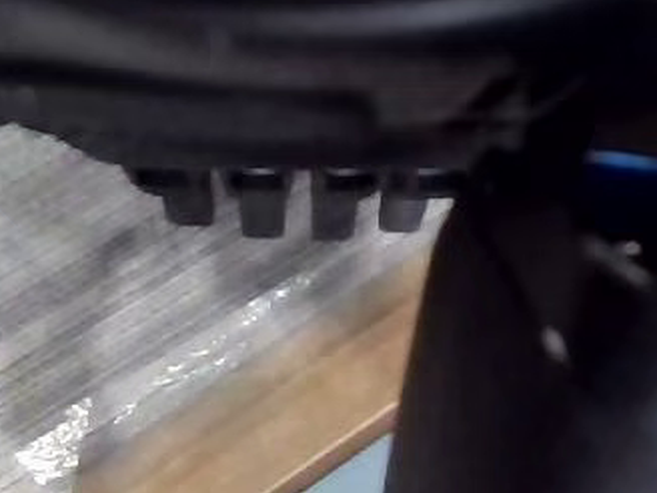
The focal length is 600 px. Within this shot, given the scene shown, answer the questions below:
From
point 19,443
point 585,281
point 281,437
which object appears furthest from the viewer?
point 19,443

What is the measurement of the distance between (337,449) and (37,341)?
1.235 feet

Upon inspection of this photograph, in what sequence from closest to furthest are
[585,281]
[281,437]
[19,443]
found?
[585,281]
[281,437]
[19,443]

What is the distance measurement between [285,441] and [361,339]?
4.94 inches

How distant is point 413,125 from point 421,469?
37 millimetres

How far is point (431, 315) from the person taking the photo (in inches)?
2.56

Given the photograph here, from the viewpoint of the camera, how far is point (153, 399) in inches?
26.94

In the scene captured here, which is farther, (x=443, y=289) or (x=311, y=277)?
(x=311, y=277)

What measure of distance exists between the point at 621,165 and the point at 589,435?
0.073 ft

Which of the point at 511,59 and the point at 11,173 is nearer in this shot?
the point at 511,59

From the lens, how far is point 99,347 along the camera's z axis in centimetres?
68.5

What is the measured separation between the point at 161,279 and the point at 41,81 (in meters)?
0.650

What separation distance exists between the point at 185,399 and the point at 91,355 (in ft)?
0.428

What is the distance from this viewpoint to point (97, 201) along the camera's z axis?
61.8cm

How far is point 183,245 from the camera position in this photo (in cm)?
67.2

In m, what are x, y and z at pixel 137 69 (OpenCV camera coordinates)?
(-0.016, -0.015, 0.051)

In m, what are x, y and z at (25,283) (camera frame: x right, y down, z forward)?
(-0.326, 0.041, 0.627)

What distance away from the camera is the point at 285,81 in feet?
0.171

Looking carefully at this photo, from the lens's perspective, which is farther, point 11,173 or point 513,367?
point 11,173

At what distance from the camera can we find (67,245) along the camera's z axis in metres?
0.627

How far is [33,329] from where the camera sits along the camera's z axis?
0.650 m

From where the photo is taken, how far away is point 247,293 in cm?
72.3

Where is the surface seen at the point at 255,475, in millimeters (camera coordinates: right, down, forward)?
(-65, 204, 523)
